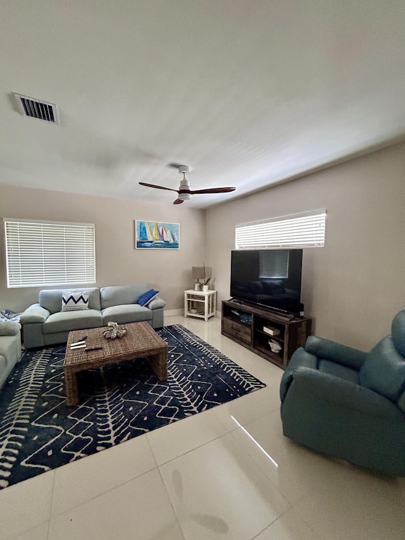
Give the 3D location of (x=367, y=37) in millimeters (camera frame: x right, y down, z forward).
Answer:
(851, -1202, 1082)

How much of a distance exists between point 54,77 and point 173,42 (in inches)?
32.2

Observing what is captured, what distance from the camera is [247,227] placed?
402cm

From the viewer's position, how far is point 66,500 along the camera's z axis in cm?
123

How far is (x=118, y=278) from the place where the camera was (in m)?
4.42

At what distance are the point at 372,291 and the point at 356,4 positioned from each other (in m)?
2.31

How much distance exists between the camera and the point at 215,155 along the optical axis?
239 cm

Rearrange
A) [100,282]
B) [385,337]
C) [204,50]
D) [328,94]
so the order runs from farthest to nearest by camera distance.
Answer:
1. [100,282]
2. [385,337]
3. [328,94]
4. [204,50]

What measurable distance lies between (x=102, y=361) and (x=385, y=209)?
3.29 m

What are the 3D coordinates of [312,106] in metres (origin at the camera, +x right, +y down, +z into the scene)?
(0.83, -1.24, 1.59)

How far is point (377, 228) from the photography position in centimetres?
225

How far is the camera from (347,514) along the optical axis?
1170 mm

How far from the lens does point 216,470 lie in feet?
4.63

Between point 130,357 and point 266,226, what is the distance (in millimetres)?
2880

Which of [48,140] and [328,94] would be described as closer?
[328,94]

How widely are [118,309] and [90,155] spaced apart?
241 centimetres

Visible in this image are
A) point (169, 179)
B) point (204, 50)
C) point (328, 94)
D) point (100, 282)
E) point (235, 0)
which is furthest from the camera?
point (100, 282)

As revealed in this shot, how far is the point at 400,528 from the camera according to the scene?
3.64 feet

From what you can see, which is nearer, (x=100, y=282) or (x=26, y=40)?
(x=26, y=40)

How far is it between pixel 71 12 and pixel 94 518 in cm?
257

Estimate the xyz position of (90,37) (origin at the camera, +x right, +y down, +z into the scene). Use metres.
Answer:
(-0.59, -1.22, 1.10)

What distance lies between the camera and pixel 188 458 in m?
1.49

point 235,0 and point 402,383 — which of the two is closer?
point 235,0
